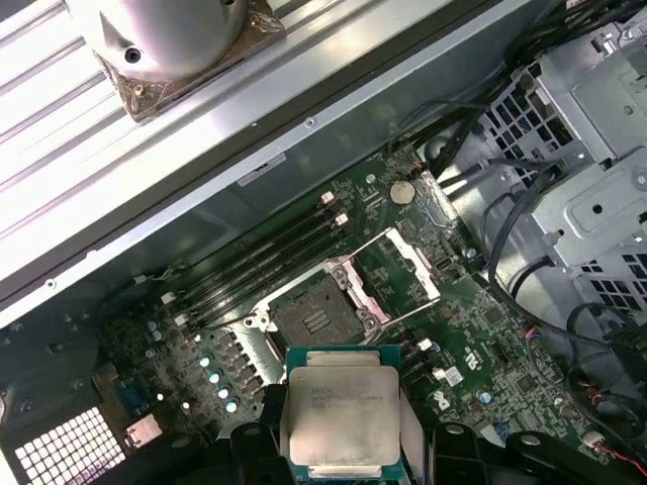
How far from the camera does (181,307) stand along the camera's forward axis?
0.311m

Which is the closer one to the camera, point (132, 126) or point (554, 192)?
point (554, 192)

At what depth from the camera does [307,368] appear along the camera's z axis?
0.157 meters

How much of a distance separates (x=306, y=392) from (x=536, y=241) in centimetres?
26.7

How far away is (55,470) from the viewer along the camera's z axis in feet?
0.742

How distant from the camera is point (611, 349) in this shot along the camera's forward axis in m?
0.271

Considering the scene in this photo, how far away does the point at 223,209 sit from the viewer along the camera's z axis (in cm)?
24.9

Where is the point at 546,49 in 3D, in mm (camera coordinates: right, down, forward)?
(144, -127, 253)

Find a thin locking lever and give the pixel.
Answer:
(404, 316)

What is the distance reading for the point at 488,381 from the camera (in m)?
0.316

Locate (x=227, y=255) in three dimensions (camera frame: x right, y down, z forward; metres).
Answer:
(-0.075, 0.007, 0.326)

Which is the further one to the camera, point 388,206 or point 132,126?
point 132,126

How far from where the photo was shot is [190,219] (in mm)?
233

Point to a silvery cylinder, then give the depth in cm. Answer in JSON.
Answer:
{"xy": [173, 41], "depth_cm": 31.4}

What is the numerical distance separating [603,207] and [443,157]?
129 mm

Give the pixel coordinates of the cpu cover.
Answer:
(416, 263)

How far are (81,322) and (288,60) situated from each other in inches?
10.87

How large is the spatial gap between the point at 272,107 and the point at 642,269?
1.014 ft

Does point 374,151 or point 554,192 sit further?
point 374,151

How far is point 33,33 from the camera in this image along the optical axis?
1.221ft
